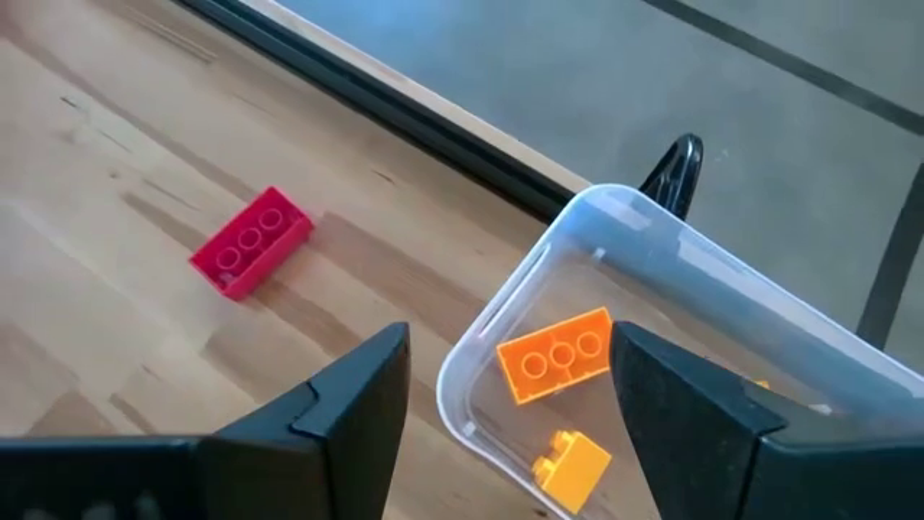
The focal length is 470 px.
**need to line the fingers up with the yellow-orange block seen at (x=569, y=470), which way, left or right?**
Right.

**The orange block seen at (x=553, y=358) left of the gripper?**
No.

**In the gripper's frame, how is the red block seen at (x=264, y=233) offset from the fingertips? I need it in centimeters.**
13.4 centimeters to the left, 2.6 centimeters down, 17.2 centimeters forward.

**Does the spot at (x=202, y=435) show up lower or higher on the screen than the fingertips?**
Lower.

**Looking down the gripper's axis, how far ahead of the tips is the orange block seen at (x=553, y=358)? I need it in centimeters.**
12.1 centimeters.

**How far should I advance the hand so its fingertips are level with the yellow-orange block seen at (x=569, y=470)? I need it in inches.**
3.1 inches.

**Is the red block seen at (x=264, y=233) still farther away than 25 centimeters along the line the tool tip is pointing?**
No.

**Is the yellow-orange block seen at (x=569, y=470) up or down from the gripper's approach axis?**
Down.

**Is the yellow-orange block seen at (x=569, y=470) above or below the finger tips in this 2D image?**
Below.

